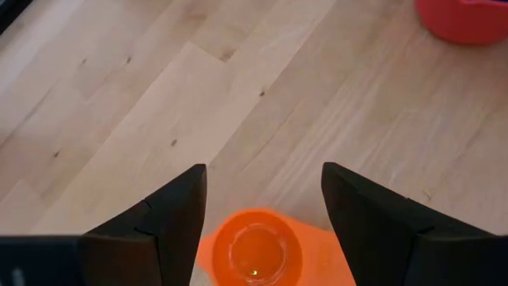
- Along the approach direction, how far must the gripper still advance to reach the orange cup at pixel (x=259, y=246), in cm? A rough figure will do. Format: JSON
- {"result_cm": 6}
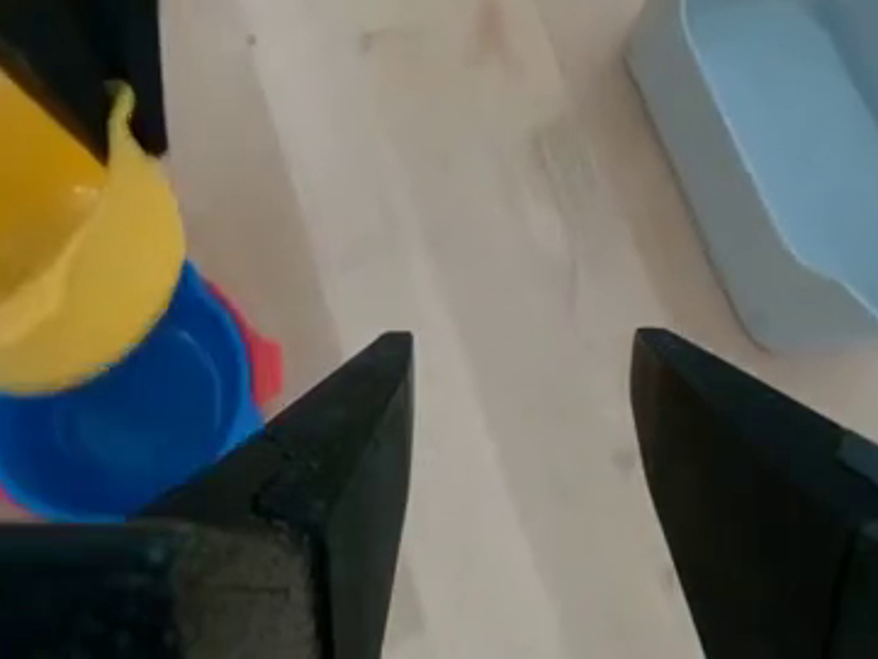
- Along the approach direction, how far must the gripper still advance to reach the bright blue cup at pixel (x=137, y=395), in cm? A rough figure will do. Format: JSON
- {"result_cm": 15}
